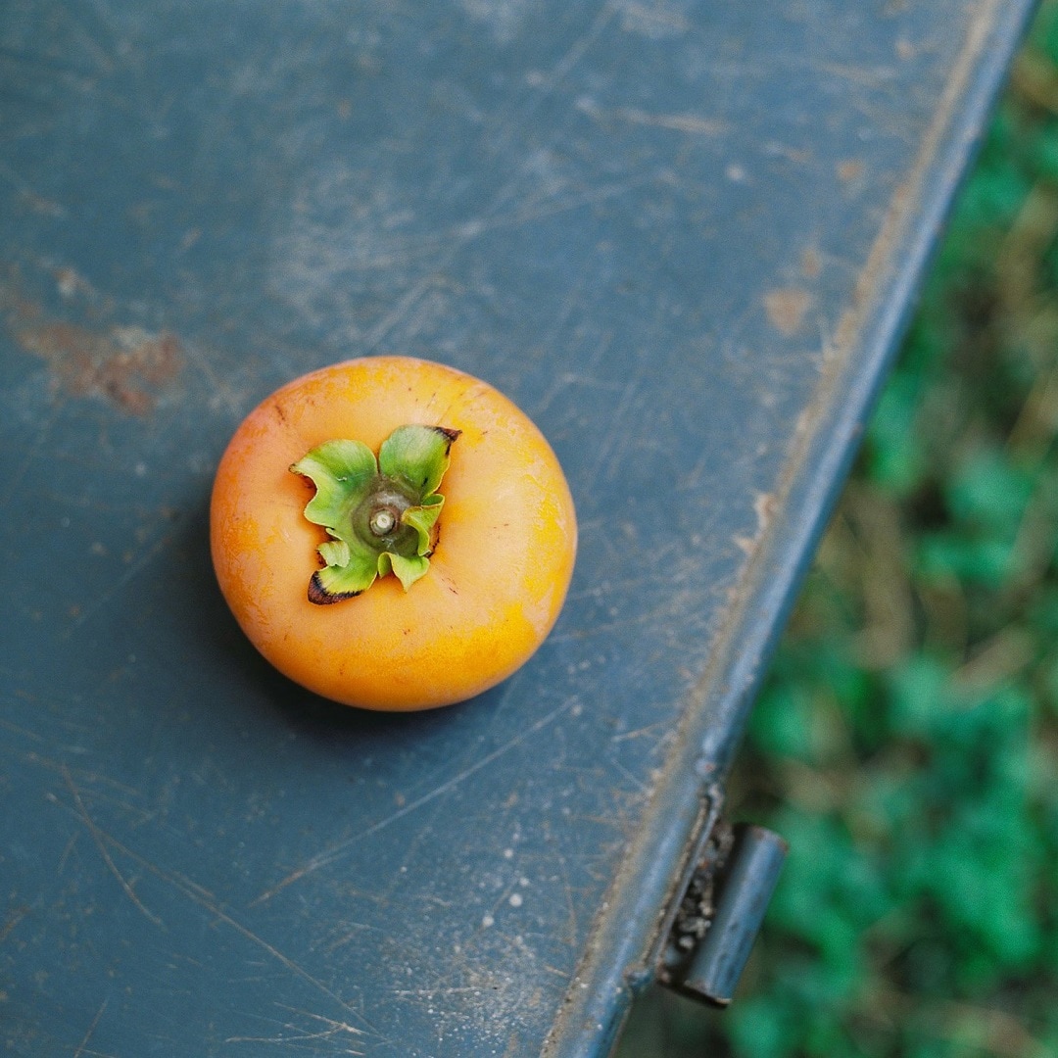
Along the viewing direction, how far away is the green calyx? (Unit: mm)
328 millimeters.

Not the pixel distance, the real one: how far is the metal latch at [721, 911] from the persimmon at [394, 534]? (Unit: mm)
122 millimeters.

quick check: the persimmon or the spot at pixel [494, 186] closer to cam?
The persimmon.

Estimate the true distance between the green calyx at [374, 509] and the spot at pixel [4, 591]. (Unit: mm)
111 millimeters.

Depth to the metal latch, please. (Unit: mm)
376 millimeters.

